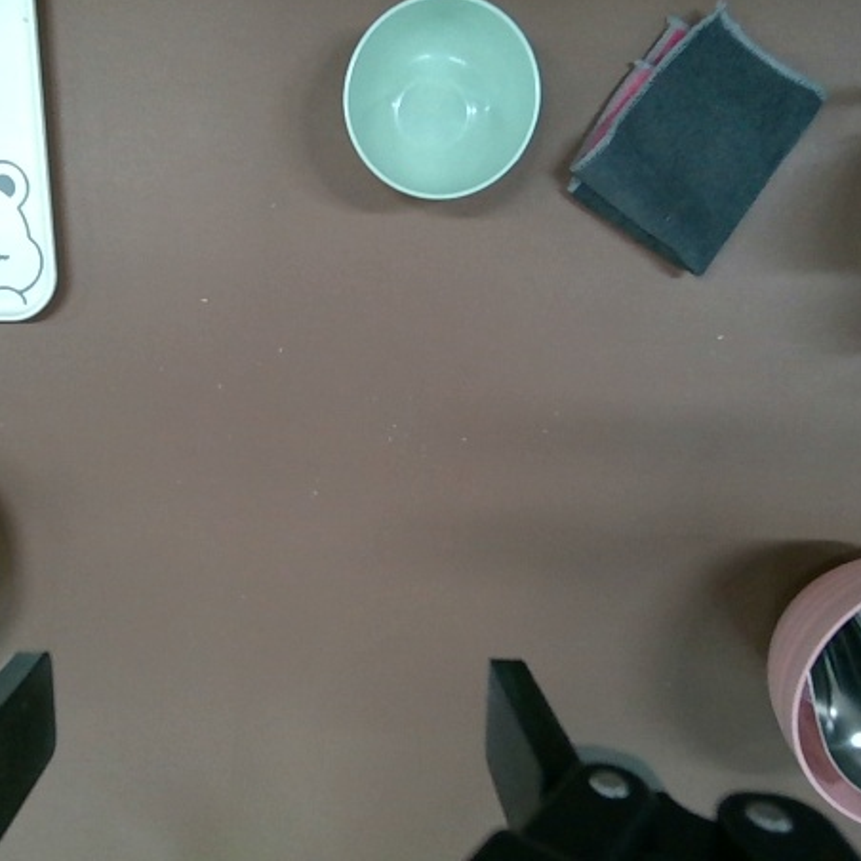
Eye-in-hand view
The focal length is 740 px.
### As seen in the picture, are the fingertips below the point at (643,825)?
Nope.

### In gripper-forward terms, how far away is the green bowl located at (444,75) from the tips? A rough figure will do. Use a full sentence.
Along where the gripper points, the separation between its tips and the green bowl located at (444,75) is 35 centimetres.

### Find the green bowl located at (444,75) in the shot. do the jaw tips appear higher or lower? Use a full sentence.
In the shot, the jaw tips appear lower than the green bowl located at (444,75).

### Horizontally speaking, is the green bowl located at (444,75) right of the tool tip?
Yep.

